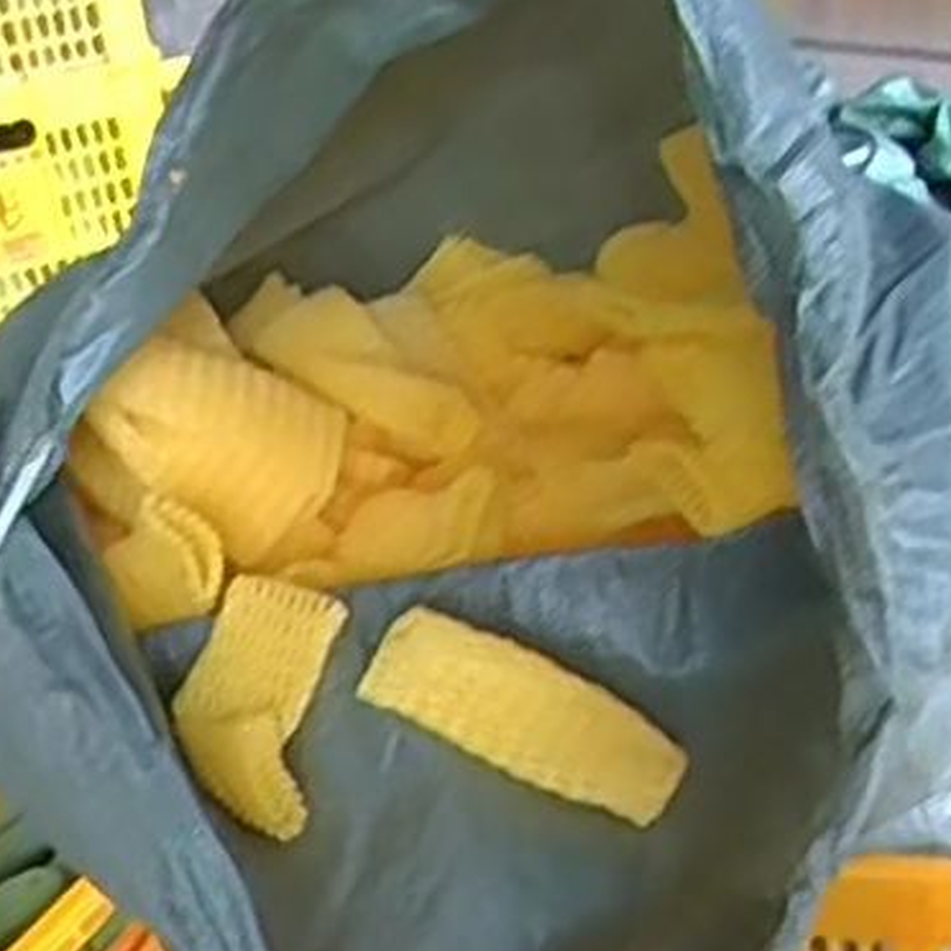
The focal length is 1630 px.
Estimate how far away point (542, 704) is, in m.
0.631
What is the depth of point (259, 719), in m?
0.659
